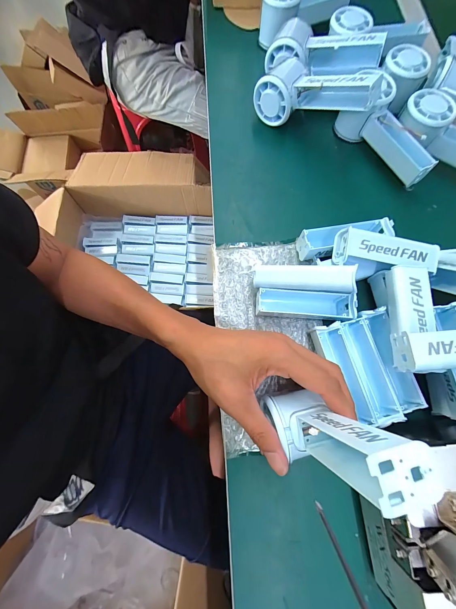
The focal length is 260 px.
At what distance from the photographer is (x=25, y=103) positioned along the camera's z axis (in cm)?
115.5

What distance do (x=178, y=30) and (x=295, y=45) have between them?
0.520 metres

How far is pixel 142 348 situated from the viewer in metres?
0.429

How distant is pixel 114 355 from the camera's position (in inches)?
15.57

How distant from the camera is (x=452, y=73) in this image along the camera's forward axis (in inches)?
12.97

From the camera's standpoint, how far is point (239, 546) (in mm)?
233

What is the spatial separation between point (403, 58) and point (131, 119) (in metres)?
0.748

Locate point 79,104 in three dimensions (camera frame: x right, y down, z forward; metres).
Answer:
(-0.590, -0.793, 1.012)

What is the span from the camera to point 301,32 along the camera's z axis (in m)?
0.359

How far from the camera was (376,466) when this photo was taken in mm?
116

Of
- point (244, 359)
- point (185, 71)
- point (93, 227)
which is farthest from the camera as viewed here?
point (93, 227)

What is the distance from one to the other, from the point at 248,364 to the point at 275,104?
0.346 metres

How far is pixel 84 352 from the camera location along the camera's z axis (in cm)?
35.8

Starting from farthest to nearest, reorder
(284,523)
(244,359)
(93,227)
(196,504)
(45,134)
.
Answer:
(45,134) > (93,227) > (196,504) > (284,523) > (244,359)

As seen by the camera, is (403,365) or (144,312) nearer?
(403,365)

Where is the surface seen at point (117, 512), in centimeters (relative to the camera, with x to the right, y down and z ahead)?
(-17.9, 33.6, 41.2)

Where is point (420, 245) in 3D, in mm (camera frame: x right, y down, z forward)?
(200, -62, 266)

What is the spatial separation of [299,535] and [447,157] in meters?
0.471

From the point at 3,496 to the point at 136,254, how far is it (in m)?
0.675

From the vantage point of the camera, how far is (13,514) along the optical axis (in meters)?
0.220

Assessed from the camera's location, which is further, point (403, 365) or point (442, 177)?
point (442, 177)

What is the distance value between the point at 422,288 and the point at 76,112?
4.351ft
